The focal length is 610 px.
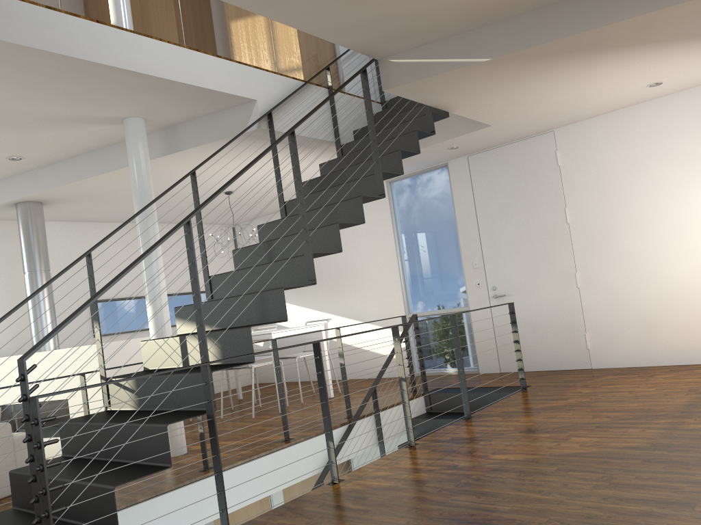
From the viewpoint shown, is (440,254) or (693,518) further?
(440,254)

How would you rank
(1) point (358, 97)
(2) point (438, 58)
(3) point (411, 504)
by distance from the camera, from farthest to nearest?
(1) point (358, 97) > (2) point (438, 58) > (3) point (411, 504)

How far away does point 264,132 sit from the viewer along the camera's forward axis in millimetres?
4425

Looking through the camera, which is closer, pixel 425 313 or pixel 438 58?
pixel 438 58

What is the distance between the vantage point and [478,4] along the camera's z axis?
3338mm

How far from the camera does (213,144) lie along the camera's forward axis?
453 centimetres

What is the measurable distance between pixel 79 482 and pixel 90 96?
2522 mm

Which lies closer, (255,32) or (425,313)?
(255,32)

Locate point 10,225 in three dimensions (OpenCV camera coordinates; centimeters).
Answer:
(-343, -53, 612)

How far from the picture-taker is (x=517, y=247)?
19.1 feet

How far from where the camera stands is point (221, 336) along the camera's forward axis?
291 centimetres

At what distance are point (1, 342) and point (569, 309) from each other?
213 inches

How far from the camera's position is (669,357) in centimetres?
504

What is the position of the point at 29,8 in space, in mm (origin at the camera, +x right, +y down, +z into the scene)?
(-1657, -1396, 3135)

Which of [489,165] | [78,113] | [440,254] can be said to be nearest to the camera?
[78,113]

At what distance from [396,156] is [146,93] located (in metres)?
1.66

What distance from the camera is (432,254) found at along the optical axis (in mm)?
6498

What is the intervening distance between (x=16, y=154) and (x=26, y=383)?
342 centimetres

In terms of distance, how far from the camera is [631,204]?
5.16 meters

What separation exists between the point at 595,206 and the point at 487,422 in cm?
250

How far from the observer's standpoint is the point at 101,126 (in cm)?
441

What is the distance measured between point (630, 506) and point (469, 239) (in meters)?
4.14

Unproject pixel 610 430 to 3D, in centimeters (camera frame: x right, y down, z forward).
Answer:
(140, 82, 326)
